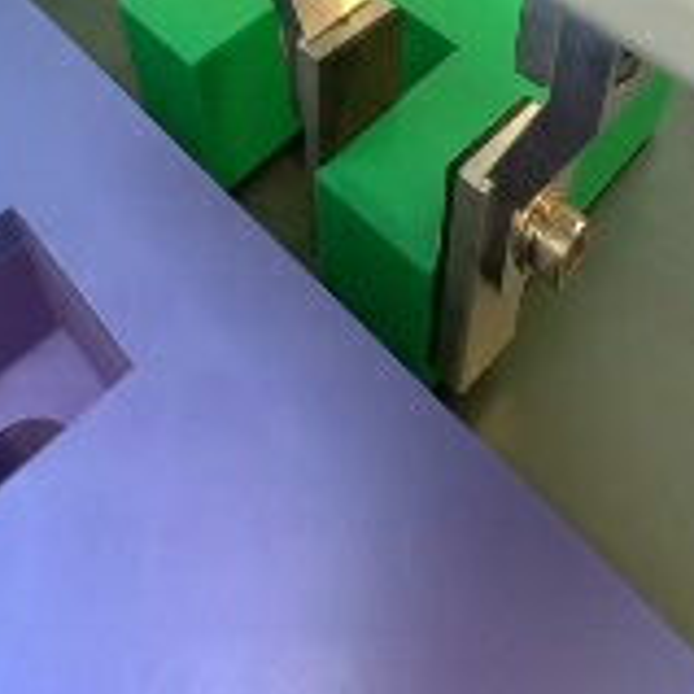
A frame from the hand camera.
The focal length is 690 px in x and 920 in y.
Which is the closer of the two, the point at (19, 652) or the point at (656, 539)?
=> The point at (19, 652)
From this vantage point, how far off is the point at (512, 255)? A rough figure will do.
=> ~123 mm
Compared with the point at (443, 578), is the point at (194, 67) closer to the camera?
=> No
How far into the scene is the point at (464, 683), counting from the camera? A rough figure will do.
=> ~63 mm
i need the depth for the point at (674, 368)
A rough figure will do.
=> ~149 mm
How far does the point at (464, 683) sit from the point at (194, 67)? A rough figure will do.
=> ~138 mm
